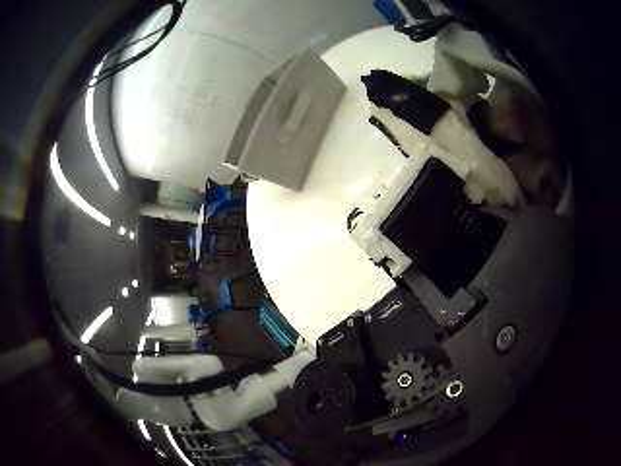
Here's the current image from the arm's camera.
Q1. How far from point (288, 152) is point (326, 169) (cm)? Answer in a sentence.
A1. The actual distance between point (326, 169) and point (288, 152) is close to 9.2 centimetres.

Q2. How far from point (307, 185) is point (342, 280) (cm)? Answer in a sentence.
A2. The actual distance between point (342, 280) and point (307, 185) is close to 22.7 centimetres.

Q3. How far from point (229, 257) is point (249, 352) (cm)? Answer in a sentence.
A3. The actual distance between point (249, 352) and point (229, 257) is close to 201.2 centimetres.

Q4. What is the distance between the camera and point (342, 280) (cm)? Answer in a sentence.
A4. In camera coordinates, point (342, 280) has a depth of 24.2 centimetres.

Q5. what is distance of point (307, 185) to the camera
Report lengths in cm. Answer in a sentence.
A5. From where the picture was taken, point (307, 185) is about 34.0 centimetres away.

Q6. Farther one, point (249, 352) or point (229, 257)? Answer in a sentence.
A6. Comparing point (249, 352) with point (229, 257), the object at greater depth is point (229, 257).

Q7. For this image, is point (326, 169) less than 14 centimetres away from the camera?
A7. No

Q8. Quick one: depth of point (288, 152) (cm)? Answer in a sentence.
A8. From the viewpoint of this photo, point (288, 152) is 28.6 centimetres away.

